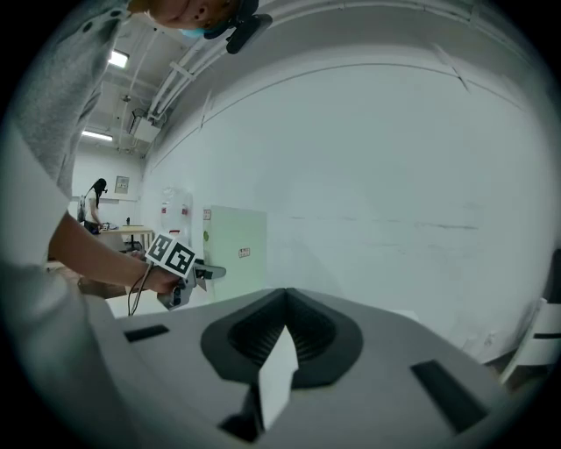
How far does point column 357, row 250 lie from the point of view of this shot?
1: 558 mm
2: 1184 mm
1
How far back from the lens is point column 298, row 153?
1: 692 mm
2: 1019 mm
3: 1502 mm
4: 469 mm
1
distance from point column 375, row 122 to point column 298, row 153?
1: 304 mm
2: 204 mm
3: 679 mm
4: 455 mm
4
